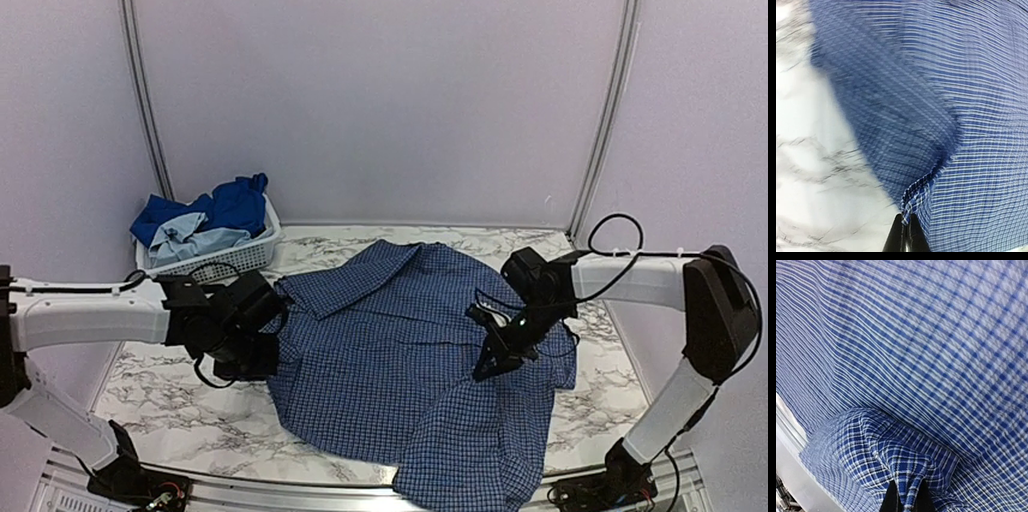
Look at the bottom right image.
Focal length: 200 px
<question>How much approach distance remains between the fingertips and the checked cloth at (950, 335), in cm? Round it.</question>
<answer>5 cm</answer>
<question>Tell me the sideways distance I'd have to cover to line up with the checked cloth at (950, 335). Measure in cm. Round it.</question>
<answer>3 cm right</answer>
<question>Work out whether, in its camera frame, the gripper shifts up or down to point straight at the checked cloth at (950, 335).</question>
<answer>up</answer>
